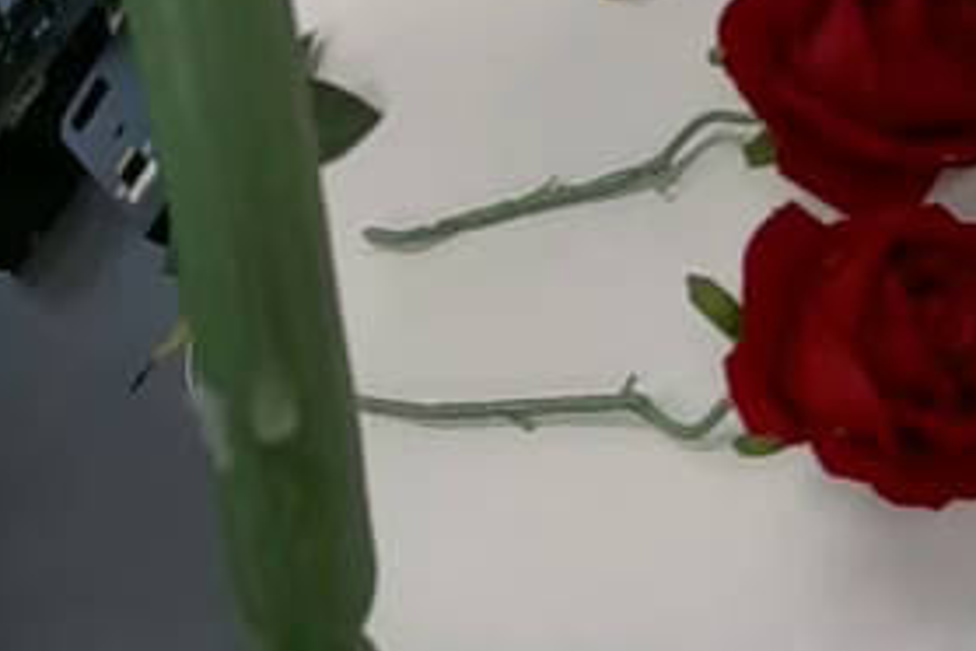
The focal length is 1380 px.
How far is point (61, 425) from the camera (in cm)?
233.9
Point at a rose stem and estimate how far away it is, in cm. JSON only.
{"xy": [669, 162], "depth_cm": 51.1}
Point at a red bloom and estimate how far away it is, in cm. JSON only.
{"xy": [914, 358], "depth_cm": 34.6}
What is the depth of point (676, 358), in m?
0.475
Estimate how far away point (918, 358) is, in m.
0.346
